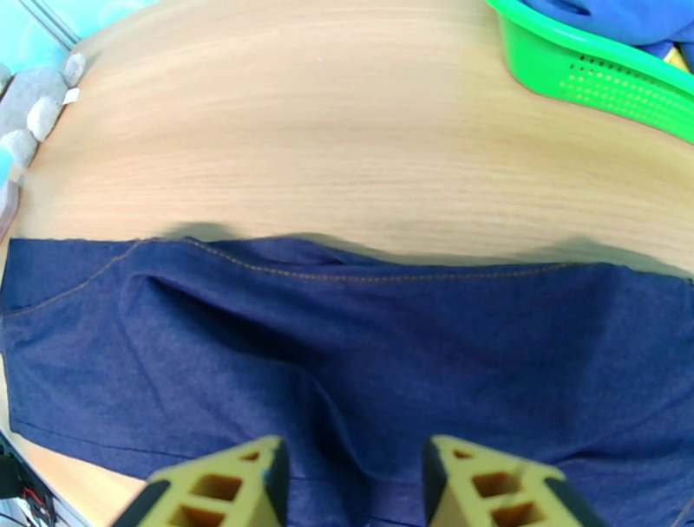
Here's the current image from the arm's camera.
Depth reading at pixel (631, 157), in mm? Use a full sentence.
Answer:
Pixel (631, 157) sits 209 millimeters from the camera.
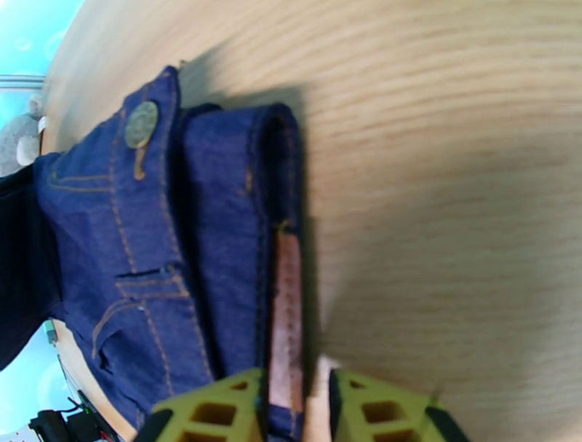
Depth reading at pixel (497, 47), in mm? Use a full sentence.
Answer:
Pixel (497, 47) sits 60 millimeters from the camera.
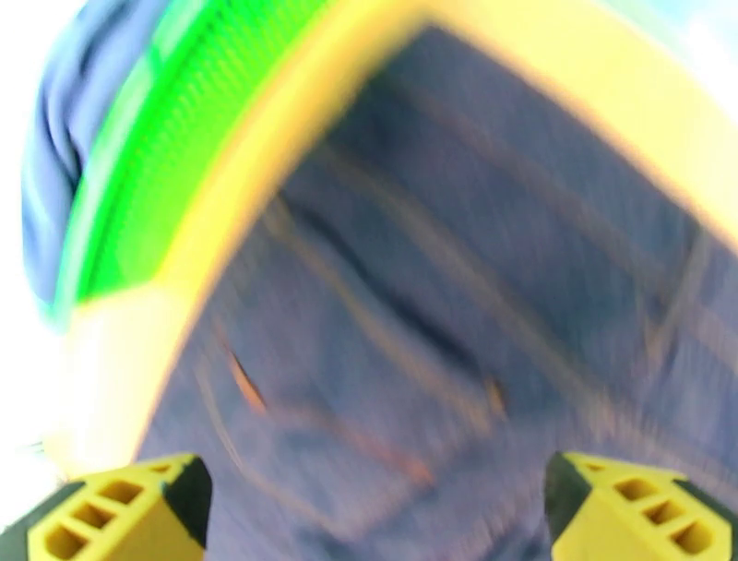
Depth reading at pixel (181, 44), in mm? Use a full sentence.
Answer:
Pixel (181, 44) sits 118 millimeters from the camera.
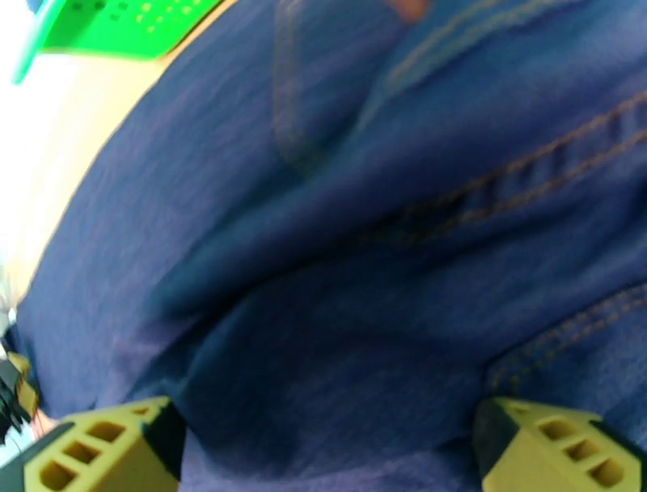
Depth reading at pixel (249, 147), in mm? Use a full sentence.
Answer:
Pixel (249, 147) sits 132 millimeters from the camera.
